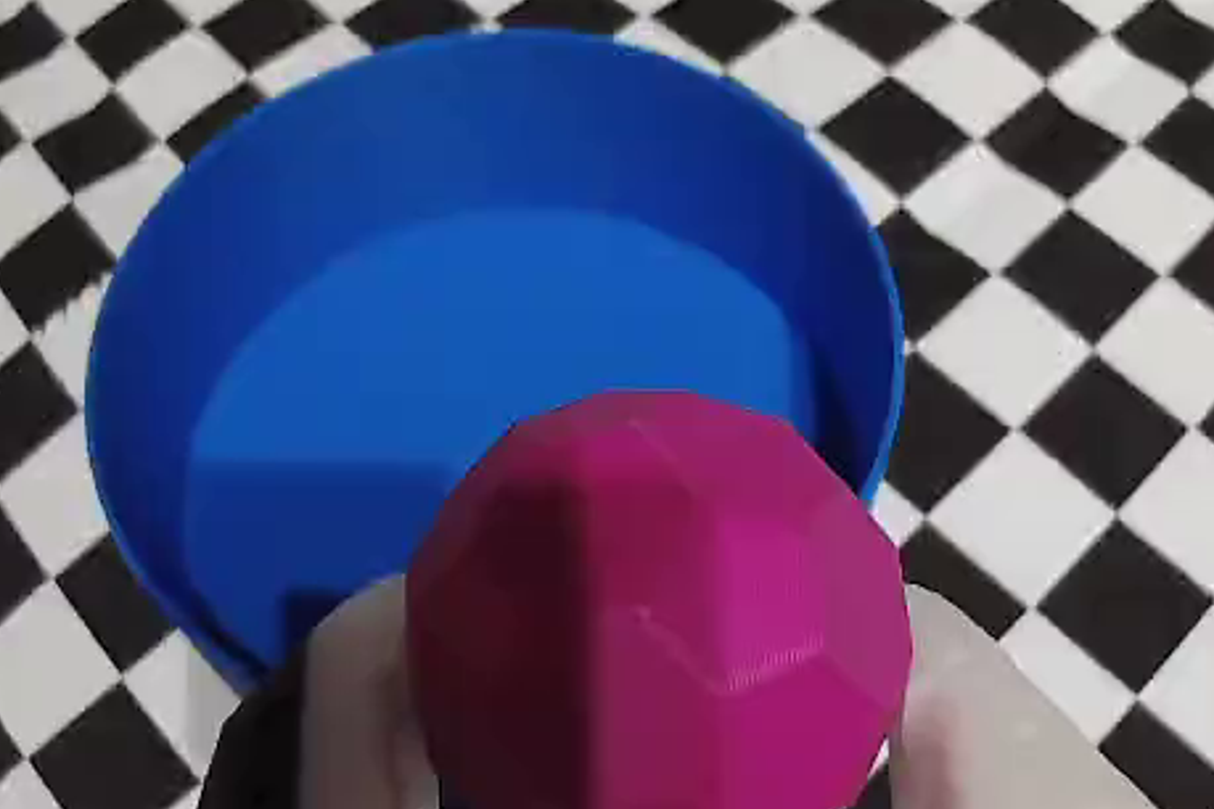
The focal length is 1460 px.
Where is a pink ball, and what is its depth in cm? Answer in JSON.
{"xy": [662, 646], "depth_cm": 9.1}
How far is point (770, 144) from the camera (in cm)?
19.1
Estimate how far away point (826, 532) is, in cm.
9.9
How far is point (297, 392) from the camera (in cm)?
20.9
